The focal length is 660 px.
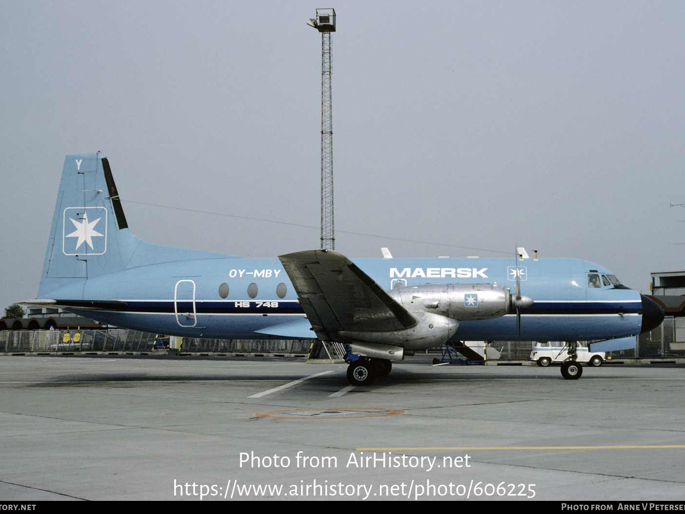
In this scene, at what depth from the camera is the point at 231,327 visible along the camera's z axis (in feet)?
65.4

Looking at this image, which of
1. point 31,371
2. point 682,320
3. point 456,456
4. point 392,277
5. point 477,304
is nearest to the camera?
point 456,456

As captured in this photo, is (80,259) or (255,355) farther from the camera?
(255,355)

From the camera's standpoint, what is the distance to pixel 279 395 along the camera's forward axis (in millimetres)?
15726

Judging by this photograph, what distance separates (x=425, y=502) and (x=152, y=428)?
6031 millimetres

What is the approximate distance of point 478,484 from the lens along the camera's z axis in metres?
6.05

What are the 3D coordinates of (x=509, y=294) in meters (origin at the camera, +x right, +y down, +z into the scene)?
(4.25, 0.95, 16.61)

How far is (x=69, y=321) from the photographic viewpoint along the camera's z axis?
3147 inches

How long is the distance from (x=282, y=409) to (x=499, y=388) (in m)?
6.73

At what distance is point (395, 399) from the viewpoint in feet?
47.1

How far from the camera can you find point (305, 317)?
19211 mm

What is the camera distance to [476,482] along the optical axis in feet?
20.1

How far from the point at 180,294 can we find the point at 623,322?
13202mm

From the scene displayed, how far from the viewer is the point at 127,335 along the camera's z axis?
50944 mm

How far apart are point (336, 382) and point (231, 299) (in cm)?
403

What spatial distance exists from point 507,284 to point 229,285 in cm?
826

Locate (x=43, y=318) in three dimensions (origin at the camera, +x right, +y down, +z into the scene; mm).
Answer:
(-35592, 7338, 78743)

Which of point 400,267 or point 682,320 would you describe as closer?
point 400,267

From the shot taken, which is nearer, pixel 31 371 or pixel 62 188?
pixel 62 188

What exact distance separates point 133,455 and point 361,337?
9.58 metres

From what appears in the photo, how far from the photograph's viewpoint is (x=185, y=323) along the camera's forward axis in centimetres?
2005

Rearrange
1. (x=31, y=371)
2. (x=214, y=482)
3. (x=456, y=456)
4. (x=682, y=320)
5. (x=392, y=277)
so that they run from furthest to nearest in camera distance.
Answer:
(x=682, y=320), (x=31, y=371), (x=392, y=277), (x=456, y=456), (x=214, y=482)

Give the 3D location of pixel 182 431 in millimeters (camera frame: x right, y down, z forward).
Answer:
(-2396, 2610, 9851)
